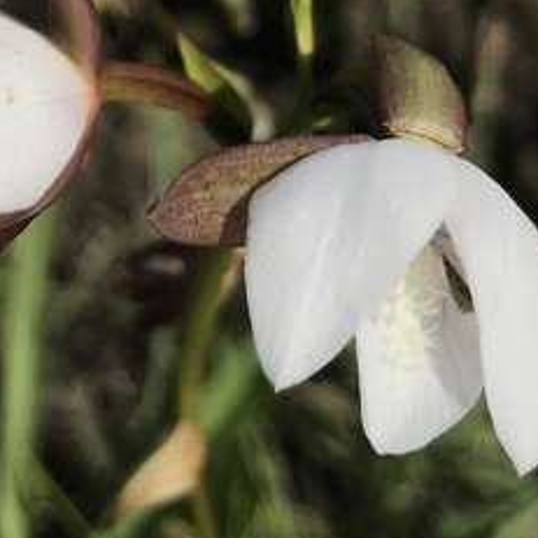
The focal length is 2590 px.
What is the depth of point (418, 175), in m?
0.193
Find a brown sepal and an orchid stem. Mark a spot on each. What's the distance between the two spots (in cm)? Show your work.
Brown sepal: at (229, 189), depth: about 20.2 cm
Orchid stem: at (192, 399), depth: about 24.8 cm
Gap in the image plane: about 1.9 cm
Depth gap = 24.8 - 20.2 = 4.6 cm
Total distance = sqrt(gap in the image plane^2 + depth gap^2) = sqrt(1.9^2 + 4.6^2) = 5.0 cm
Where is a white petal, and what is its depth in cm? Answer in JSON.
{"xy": [518, 317], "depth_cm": 19.4}
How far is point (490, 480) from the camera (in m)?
0.296
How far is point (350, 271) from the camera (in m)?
0.189
